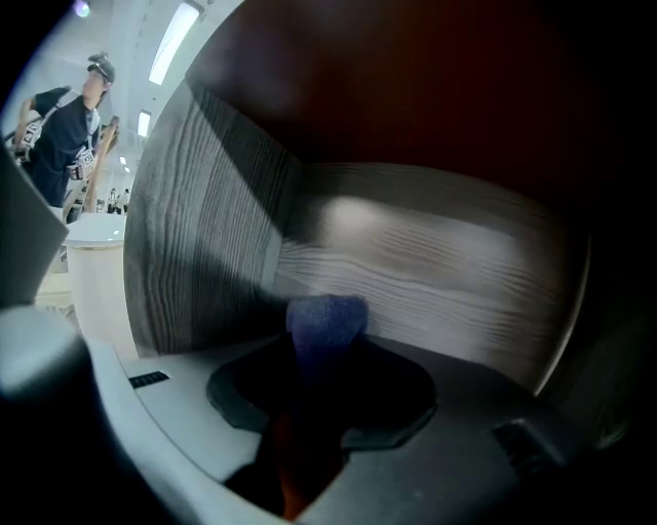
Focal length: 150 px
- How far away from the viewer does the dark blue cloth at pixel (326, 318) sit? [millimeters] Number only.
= 77
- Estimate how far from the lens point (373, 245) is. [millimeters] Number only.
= 123
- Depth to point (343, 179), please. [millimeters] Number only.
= 135
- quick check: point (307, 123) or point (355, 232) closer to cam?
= point (307, 123)
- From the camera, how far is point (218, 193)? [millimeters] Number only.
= 93
